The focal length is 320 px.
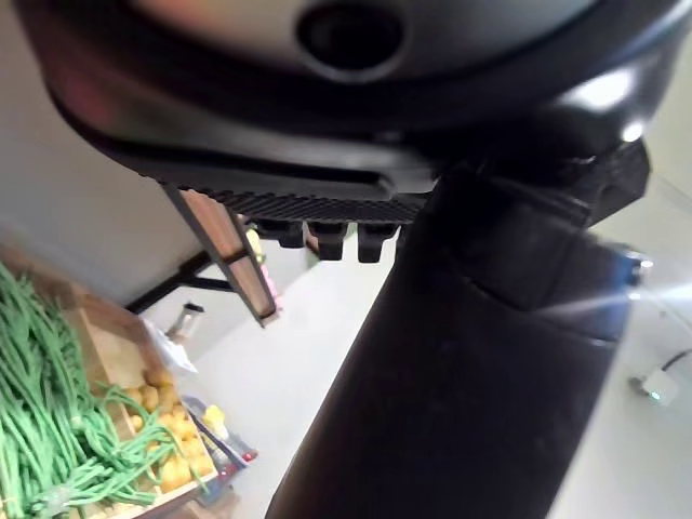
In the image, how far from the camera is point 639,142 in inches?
2.37

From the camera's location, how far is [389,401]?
0.053m

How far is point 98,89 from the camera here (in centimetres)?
4.7

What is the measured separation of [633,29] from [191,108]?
0.059 m

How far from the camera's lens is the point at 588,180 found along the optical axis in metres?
0.055

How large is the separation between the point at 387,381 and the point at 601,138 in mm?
52

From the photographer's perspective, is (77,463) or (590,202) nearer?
(590,202)

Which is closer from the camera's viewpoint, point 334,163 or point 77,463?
point 334,163

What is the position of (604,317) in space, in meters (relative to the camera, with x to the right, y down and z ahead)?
(0.038, 0.006, 0.050)

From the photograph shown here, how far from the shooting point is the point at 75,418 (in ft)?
1.857

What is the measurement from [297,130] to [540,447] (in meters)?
0.062

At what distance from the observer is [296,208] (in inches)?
3.24

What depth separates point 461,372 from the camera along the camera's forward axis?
0.051 m

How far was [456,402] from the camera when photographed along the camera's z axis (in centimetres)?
5.1

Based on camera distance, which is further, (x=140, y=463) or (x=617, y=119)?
(x=140, y=463)

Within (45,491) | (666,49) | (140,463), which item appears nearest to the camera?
(666,49)

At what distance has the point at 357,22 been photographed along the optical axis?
39 millimetres

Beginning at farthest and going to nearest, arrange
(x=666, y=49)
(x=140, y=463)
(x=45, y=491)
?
(x=140, y=463) > (x=45, y=491) > (x=666, y=49)

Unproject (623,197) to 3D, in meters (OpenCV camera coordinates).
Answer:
(0.055, -0.017, 0.067)

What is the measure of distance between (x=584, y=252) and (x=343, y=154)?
4.2 cm

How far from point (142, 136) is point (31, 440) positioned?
65.2cm

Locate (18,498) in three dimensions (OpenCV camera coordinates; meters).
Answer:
(-0.423, 0.275, 0.388)
